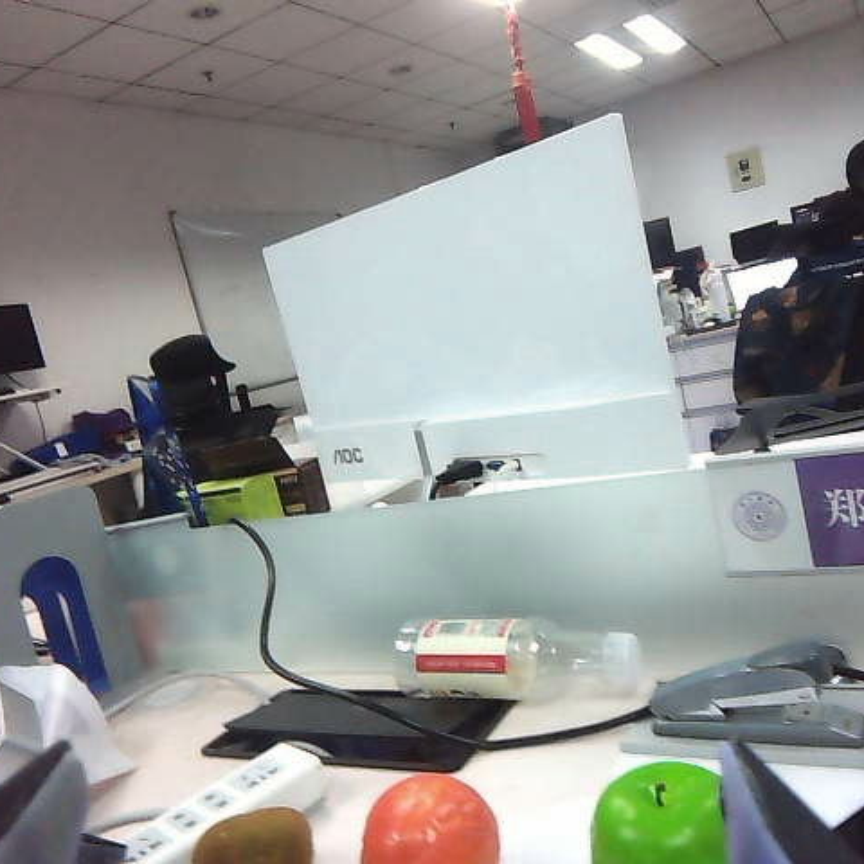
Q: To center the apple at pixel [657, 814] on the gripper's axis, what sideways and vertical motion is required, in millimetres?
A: 89 mm to the right, then 264 mm down
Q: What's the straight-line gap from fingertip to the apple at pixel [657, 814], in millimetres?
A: about 325 mm
